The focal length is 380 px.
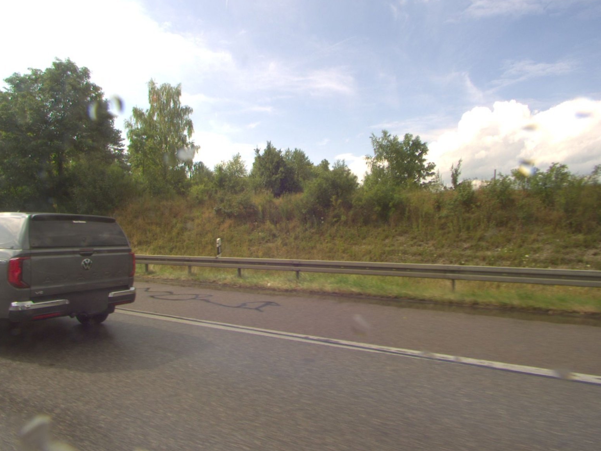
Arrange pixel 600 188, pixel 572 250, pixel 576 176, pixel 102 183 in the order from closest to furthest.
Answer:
pixel 572 250 < pixel 576 176 < pixel 600 188 < pixel 102 183

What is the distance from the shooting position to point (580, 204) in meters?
14.0

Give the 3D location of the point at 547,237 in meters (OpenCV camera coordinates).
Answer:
(8.74, 0.43, 14.12)

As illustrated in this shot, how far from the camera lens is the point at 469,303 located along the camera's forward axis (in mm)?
8090

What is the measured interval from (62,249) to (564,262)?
14278mm

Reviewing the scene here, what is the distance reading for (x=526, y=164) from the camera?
16872 mm

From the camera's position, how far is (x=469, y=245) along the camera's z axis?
1484 centimetres

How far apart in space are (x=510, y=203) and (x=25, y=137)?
29.1m

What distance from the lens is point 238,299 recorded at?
875 cm

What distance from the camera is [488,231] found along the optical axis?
49.6ft

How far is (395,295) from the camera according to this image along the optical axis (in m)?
8.81

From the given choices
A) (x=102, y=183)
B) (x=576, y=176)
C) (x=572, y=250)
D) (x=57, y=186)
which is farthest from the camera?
(x=57, y=186)

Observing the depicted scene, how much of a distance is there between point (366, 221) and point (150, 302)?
1164 centimetres

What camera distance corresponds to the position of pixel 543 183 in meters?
15.5

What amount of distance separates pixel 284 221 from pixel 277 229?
775 millimetres

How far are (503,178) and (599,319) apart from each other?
10.4 m

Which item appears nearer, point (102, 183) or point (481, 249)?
point (481, 249)

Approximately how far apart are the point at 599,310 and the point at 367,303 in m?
4.26

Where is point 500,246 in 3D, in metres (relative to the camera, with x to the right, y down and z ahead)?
(7.28, 0.73, 14.43)

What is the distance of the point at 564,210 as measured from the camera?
14.2 metres

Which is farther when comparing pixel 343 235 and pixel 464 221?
pixel 343 235

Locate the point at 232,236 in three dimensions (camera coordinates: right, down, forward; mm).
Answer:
(-3558, 568, 19881)
